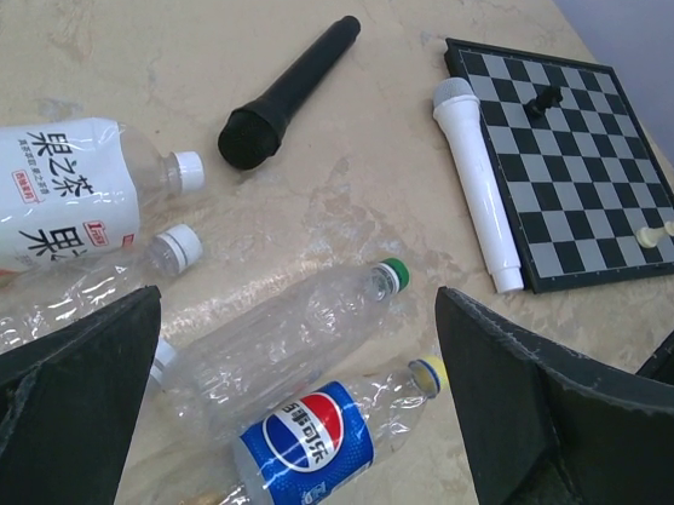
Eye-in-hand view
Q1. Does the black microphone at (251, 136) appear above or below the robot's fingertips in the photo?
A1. above

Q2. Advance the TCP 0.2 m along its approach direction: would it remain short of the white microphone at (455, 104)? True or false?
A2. true

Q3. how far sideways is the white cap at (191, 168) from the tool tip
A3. left by 0.083 m

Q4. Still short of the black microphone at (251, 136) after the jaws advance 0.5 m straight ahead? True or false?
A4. false

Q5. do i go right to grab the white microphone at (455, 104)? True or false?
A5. true

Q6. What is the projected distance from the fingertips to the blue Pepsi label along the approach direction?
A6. about 0.007 m

